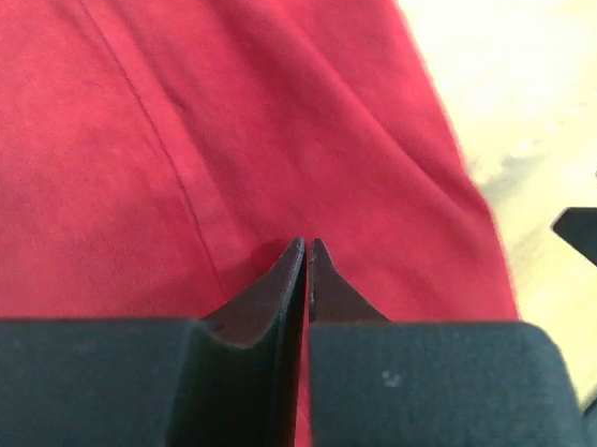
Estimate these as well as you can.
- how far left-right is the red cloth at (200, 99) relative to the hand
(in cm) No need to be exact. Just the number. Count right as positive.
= -3
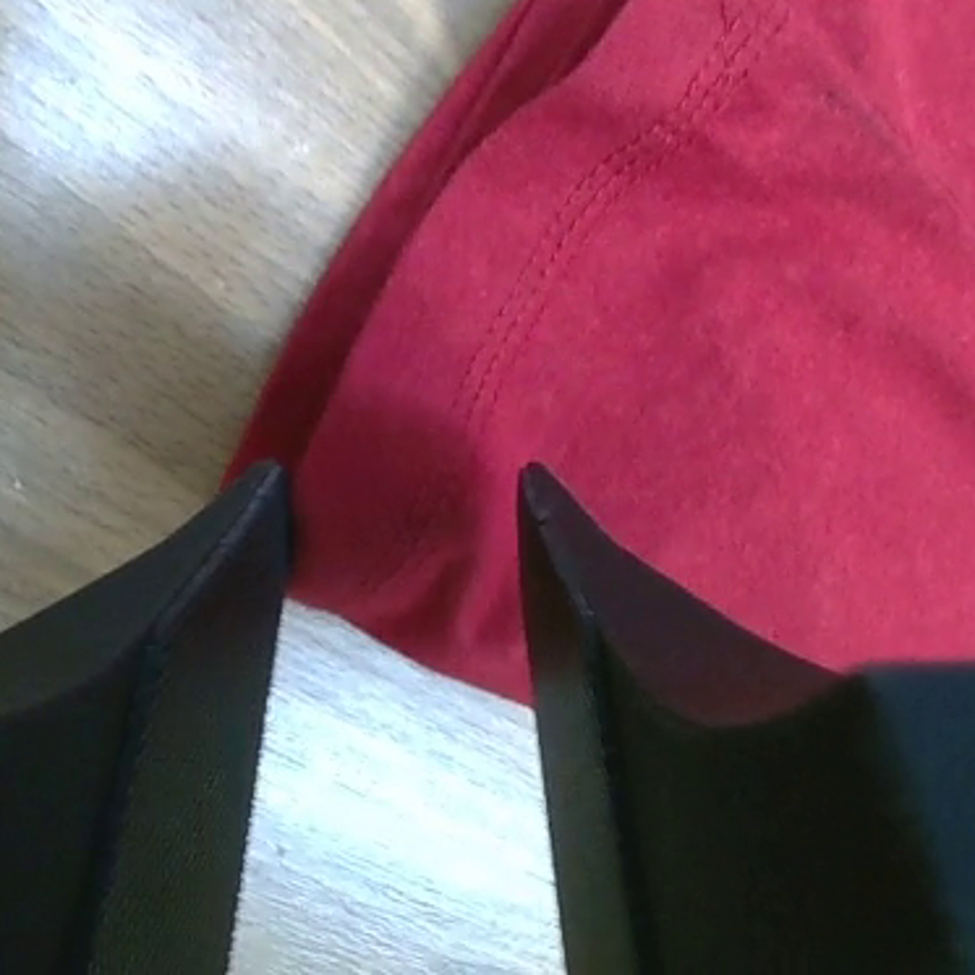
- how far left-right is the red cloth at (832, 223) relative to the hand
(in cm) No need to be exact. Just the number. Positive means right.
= +8
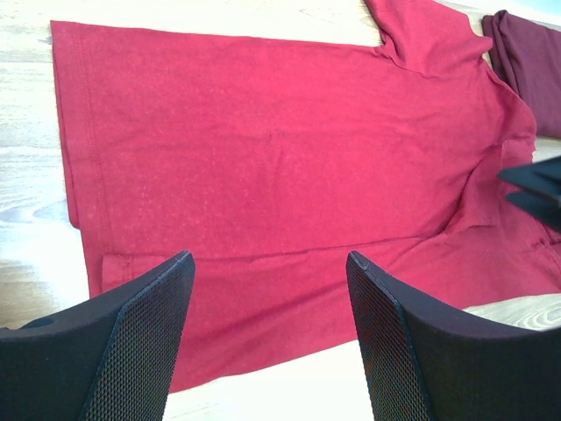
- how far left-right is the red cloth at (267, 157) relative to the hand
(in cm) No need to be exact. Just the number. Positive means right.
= -1
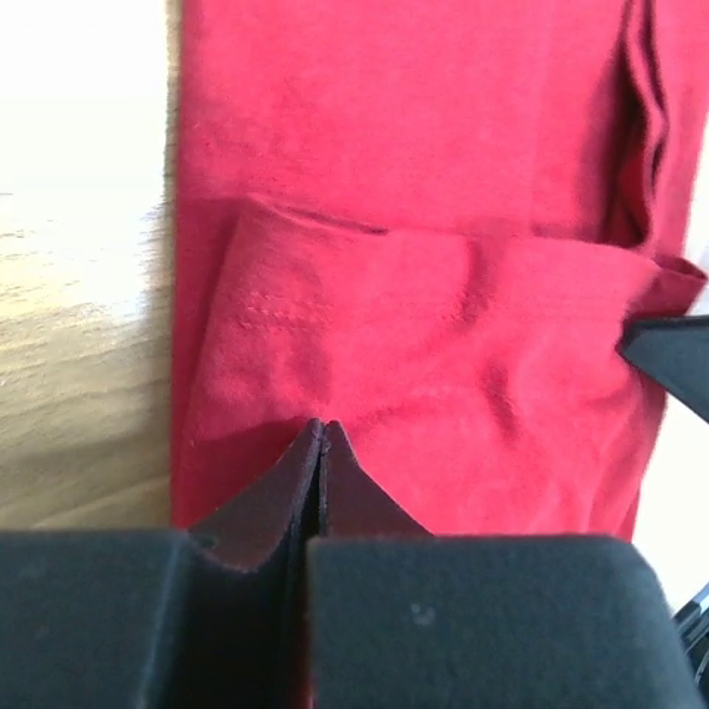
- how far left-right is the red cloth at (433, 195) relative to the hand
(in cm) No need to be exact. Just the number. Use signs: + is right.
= +3
